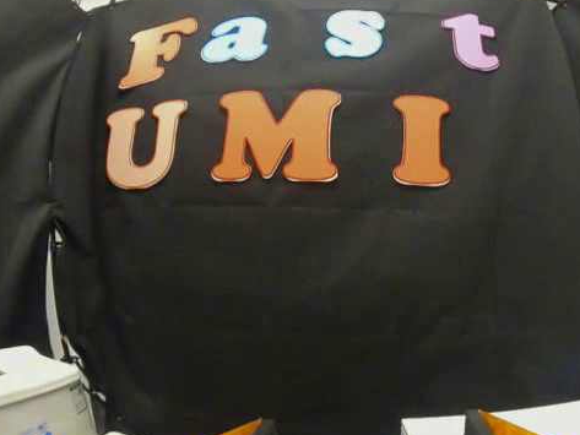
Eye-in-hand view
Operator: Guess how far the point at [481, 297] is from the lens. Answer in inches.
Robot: About 40.9 inches.
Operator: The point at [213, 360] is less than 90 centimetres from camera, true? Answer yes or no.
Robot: No.
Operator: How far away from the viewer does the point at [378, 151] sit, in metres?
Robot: About 1.138 metres.
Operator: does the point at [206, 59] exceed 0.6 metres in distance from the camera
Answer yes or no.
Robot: Yes.
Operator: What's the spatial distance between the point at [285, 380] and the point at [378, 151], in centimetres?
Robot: About 85.3 centimetres.
